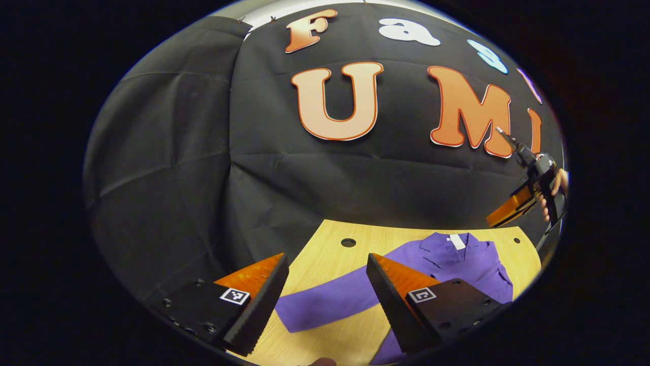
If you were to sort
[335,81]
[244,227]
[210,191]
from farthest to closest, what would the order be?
1. [244,227]
2. [210,191]
3. [335,81]

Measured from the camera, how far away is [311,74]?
450 millimetres

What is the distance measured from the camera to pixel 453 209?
0.511 metres

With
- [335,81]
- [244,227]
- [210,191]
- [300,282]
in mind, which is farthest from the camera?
[244,227]

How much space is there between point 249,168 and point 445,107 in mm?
797

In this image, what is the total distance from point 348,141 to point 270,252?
699 millimetres

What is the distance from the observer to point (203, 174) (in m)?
0.487

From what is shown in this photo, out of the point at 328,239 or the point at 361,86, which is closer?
the point at 361,86

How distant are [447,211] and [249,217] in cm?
89.2

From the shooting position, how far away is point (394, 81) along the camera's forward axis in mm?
372

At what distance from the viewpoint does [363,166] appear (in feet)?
1.830

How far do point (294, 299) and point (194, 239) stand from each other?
17.80 inches

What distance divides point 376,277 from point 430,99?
55.1cm

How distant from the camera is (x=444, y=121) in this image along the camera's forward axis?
0.368 metres

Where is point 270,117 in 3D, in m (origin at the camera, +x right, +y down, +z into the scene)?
(-0.215, -0.317, 0.563)

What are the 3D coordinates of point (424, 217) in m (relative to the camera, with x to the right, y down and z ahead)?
(0.418, 0.144, 0.578)

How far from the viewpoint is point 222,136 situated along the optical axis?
21.65 inches

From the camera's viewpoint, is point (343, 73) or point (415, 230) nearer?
point (343, 73)

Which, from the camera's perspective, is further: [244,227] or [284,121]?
[244,227]

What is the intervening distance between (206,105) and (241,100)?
16.0cm

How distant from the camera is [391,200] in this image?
587 mm

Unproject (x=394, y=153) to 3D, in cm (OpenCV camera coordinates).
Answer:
(23.3, -12.7, 49.3)

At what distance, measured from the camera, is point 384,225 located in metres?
0.656
